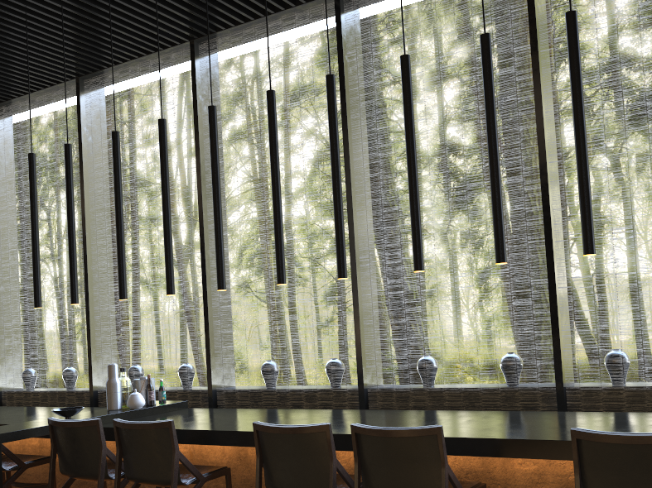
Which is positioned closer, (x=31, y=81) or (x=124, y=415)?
(x=124, y=415)

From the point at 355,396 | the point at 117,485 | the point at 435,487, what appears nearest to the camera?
the point at 435,487

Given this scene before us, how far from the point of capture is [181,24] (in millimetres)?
6459

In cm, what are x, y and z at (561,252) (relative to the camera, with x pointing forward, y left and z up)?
(520, -165, -6)

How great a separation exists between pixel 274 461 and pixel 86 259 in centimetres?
425

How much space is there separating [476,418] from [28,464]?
308 cm

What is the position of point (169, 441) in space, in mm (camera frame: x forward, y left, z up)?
(4044, 881, -1111)

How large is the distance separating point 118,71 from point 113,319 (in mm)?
2473

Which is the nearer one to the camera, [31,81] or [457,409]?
[457,409]

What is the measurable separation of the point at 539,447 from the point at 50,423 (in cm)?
292

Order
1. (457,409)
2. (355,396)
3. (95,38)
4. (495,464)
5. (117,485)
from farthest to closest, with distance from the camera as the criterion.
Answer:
(95,38) > (355,396) > (457,409) > (117,485) > (495,464)

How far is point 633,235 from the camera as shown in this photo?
4.81 metres

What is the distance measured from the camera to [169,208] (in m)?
5.21

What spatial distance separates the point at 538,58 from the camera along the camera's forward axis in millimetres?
5144

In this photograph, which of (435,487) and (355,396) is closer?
(435,487)

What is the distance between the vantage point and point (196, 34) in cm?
664

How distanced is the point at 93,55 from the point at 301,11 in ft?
6.84

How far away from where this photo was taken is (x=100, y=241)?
743cm

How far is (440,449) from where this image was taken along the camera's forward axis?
323 centimetres

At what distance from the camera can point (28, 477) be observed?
573cm

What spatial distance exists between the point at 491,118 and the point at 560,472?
190 cm

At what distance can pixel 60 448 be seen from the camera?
4503 mm

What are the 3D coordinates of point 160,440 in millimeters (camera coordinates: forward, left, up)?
(4057, 935, -1110)
